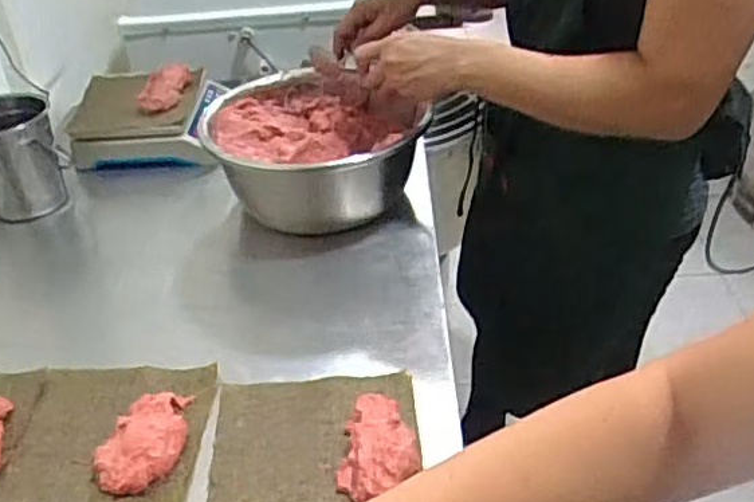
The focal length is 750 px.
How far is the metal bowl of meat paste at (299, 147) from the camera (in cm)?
96.3
